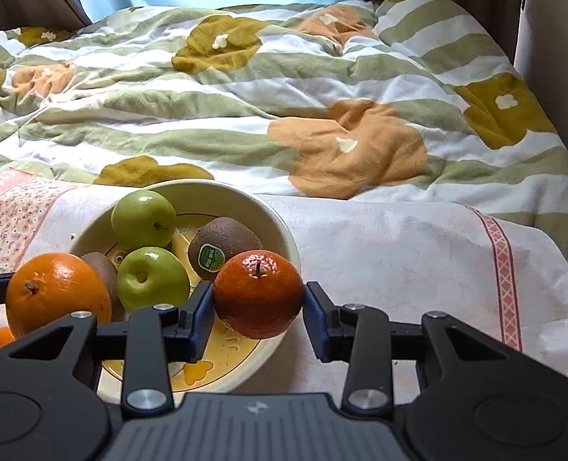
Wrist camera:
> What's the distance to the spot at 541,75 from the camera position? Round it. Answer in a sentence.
The z-distance from the camera to the spot at 541,75 is 90 cm.
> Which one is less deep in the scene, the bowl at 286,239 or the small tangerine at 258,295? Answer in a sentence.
Looking at the bowl at 286,239 and the small tangerine at 258,295, what sits nearer the lens is the small tangerine.
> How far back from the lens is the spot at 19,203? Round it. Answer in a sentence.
Along the camera's viewing axis, the spot at 19,203 is 37 cm out.
